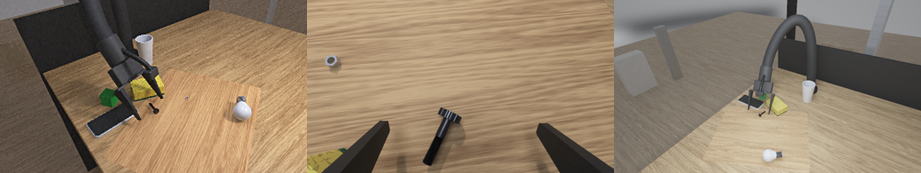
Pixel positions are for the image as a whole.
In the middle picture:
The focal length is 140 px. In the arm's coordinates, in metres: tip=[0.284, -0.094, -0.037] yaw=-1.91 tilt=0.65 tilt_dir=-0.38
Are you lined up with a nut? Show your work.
Nut: pixel (330, 60)
Going straight down, the gripper lands at: (460, 126)
Gap right in the picture: about -0.118 m
Gap up in the picture: about 0.056 m
Picture right, in the arm's axes = (cos(yaw), sin(yaw)) = (cos(-1.91), sin(-1.91)) = (-0.333, -0.943)
Picture up, in the arm's axes = (-sin(yaw), cos(yaw)) = (0.943, -0.333)
Move = gap right * picture right + gap up * picture up = -0.118 * (-0.333, -0.943) + 0.056 * (0.943, -0.333) = (0.092, 0.093) m
New position = tip + move = (0.284, -0.094) + (0.092, 0.093) = (0.376, -0.001) m
Distance to move = sqrt(0.092^2 + 0.093^2) = 0.131 m
Lined up (within 0.02 m)? 0.131 >= 0.02, so no
